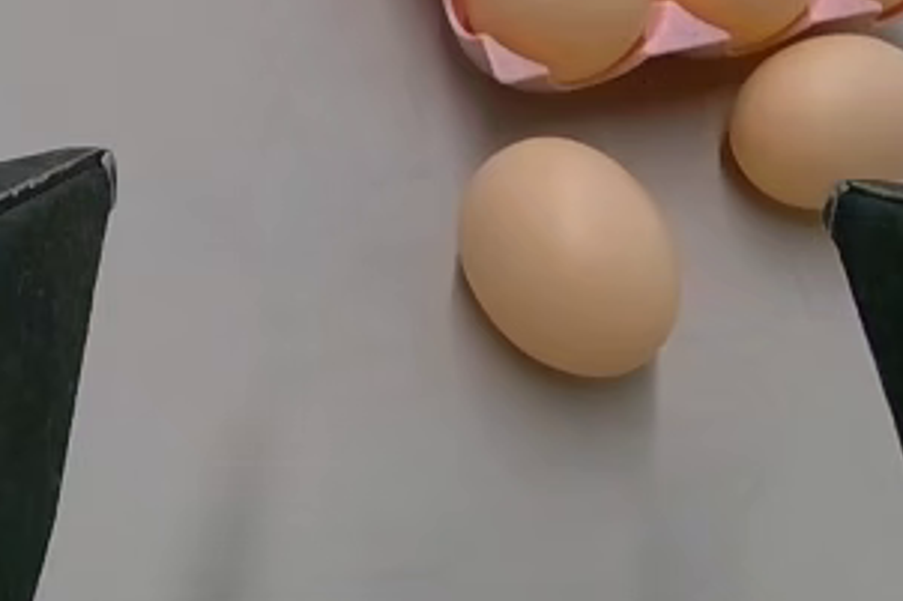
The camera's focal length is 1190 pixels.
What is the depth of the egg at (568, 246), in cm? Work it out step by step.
Actual size ≈ 4.4 cm
Edges: (568, 142), (568, 372)
Size in pixels = 372 − 142 = 230 px
Depth = focal length × actual size ÷ size in pixels = 1190 × 4.4 ÷ 230 = 22.8 cm
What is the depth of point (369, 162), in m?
0.25
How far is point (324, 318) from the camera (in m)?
0.23
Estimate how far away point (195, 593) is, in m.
0.19
